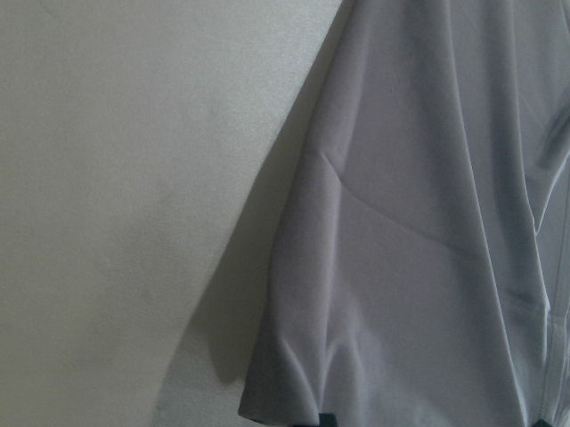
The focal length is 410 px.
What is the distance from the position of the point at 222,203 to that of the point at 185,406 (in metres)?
0.085

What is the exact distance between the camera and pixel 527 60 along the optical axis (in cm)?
32.7

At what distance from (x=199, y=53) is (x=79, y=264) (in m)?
0.099

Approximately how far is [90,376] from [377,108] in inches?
7.44

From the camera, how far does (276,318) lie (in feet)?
0.541

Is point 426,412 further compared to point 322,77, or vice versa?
point 426,412

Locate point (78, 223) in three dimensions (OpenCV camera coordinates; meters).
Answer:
(-0.075, 0.003, 0.150)

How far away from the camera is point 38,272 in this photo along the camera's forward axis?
0.468 feet

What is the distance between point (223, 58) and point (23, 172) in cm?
9.3

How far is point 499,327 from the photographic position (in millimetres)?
277

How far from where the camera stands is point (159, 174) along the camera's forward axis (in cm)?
16.6

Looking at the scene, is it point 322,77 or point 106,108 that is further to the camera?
point 322,77

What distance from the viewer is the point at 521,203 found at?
0.300m

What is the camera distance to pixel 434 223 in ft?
0.835

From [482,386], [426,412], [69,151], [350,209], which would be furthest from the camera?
[482,386]

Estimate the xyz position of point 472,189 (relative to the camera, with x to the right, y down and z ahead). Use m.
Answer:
(0.118, -0.017, 0.260)

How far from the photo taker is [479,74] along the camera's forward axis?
0.947 ft

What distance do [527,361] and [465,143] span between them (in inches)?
6.88

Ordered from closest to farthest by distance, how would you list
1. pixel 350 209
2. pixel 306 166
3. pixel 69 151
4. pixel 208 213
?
pixel 69 151 < pixel 208 213 < pixel 306 166 < pixel 350 209

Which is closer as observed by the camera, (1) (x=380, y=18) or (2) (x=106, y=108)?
(2) (x=106, y=108)

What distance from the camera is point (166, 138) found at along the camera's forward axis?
16.8cm

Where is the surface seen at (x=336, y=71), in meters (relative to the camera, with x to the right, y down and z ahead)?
(0.027, -0.076, 0.217)

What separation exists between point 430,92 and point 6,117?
223 millimetres
